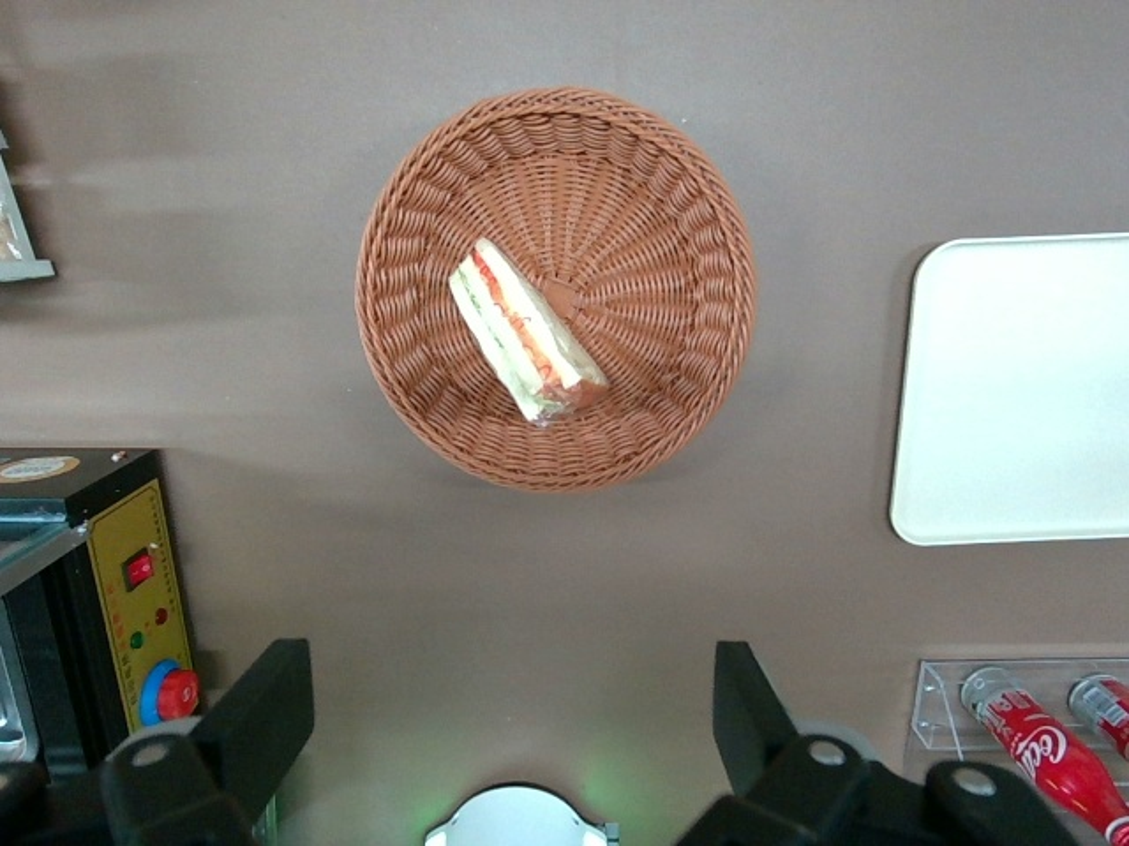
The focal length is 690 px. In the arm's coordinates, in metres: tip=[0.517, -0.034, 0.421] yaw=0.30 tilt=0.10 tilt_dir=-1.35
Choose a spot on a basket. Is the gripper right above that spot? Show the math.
Basket: at (602, 201)
Where the gripper would land: (551, 395)
Gap right in the picture ≈ 0.038 m
Gap up in the picture ≈ 0.126 m
Picture right, in the arm's axes = (cos(yaw), sin(yaw)) = (cos(0.30), sin(0.30)) = (0.955, 0.296)
Picture up, in the arm's axes = (-sin(yaw), cos(yaw)) = (-0.296, 0.955)
Move = gap right * picture right + gap up * picture up = 0.038 * (0.955, 0.296) + 0.126 * (-0.296, 0.955) = (-0.001, 0.132) m
New position = tip + move = (0.517, -0.034) + (-0.001, 0.132) = (0.516, 0.098) m
Length of the move = sqrt((-0.001)^2 + 0.132^2) = 0.132 m
Lined up (within 0.02 m)? 0.132 >= 0.02, so no
